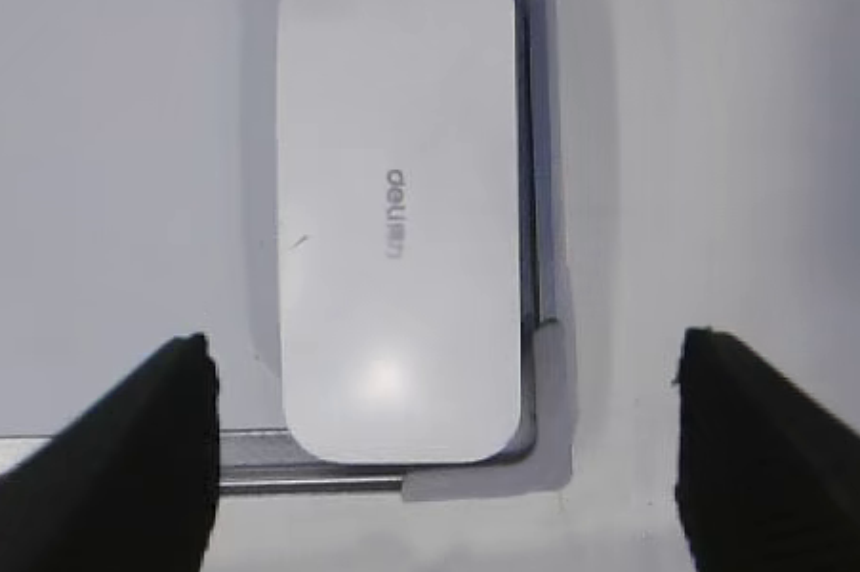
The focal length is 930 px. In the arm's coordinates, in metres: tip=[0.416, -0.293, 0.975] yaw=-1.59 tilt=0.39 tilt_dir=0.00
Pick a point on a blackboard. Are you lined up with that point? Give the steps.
Blackboard: pixel (69, 155)
Where the gripper would land: (440, 282)
Gap right in the image ≈ -0.107 m
Gap up in the image ≈ 0.033 m
Image right, in the arm's axes = (cos(yaw), sin(yaw)) = (cos(-1.59), sin(-1.59)) = (-0.019, -1.000)
Image up, in the arm's axes = (-sin(yaw), cos(yaw)) = (1.000, -0.019)
Move = gap right × image right + gap up × image up = -0.107 × (-0.019, -1.000) + 0.033 × (1.000, -0.019) = (0.035, 0.106) m
Goal = tip + move = (0.416, -0.293) + (0.035, 0.106) = (0.451, -0.187) m
Distance to move = √(0.035² + 0.106²) = 0.112 m
Lined up (within 0.02 m)? 0.112 ≥ 0.02, so no
